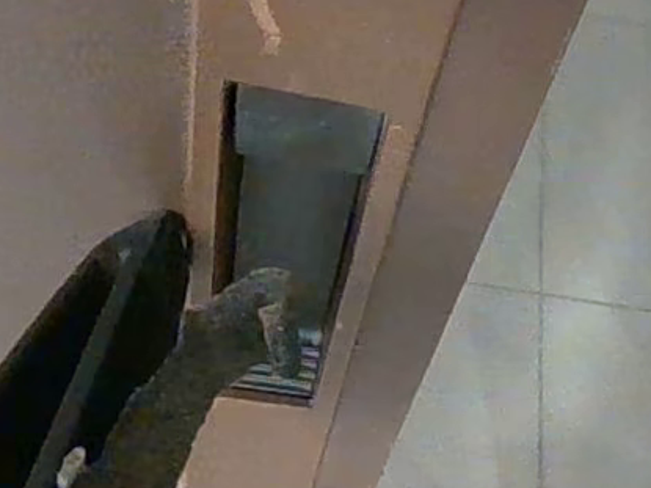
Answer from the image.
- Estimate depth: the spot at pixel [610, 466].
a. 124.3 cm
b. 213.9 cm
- a.
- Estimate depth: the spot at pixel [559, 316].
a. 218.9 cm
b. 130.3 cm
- b.
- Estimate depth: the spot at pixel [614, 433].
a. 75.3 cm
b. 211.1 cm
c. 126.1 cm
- c.
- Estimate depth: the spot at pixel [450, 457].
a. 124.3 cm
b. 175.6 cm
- a.
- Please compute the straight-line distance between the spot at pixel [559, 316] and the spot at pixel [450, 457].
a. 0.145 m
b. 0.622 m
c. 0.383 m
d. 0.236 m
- d.
